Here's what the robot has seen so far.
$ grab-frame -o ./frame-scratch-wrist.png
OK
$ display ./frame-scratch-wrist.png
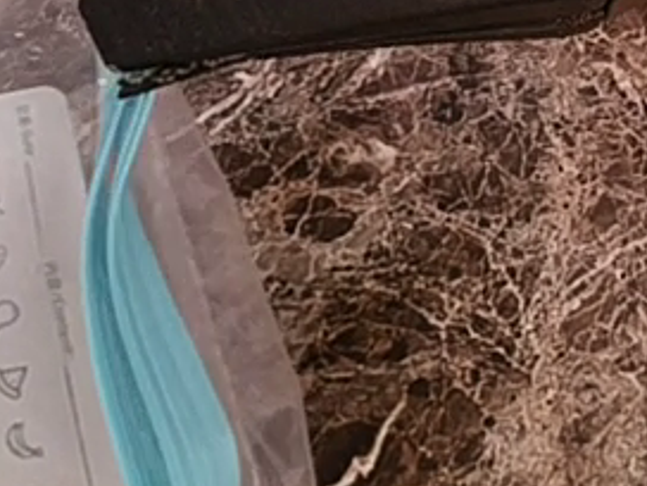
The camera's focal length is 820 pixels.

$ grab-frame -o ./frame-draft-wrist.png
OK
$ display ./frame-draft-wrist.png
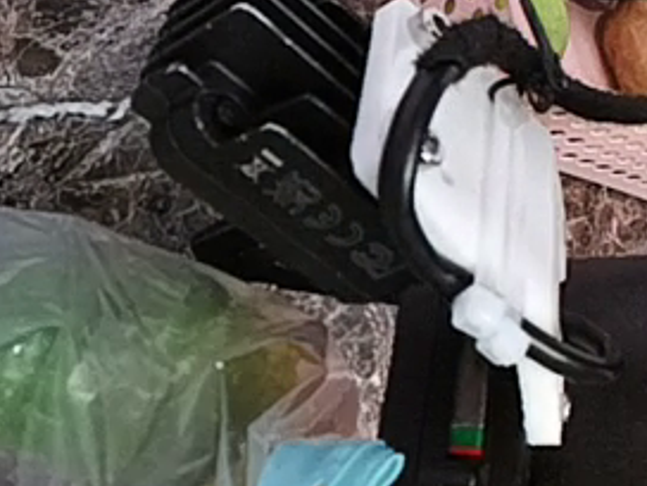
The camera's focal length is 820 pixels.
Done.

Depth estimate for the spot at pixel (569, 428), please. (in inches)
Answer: Its depth is about 6.0 inches.
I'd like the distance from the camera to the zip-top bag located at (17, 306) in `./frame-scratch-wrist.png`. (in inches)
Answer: Somewhere near 5.2 inches.
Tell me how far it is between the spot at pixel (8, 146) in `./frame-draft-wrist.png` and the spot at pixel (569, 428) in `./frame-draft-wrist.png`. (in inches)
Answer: About 7.7 inches, straight-line.
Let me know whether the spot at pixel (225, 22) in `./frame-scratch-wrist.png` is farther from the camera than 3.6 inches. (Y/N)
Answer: Y
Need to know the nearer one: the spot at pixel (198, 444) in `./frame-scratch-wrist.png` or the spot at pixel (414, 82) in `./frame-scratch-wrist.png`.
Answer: Should be the spot at pixel (198, 444) in `./frame-scratch-wrist.png`.
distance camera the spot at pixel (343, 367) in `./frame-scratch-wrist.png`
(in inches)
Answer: It's 8.2 inches away.
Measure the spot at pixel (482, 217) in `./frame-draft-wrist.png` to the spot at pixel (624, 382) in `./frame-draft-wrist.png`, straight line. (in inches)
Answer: 2.2 inches
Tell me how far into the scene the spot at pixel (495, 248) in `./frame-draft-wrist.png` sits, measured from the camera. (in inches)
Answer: It's roughly 4.8 inches from the lens.
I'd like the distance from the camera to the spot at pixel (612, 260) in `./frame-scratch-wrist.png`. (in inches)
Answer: It's about 9.2 inches away.
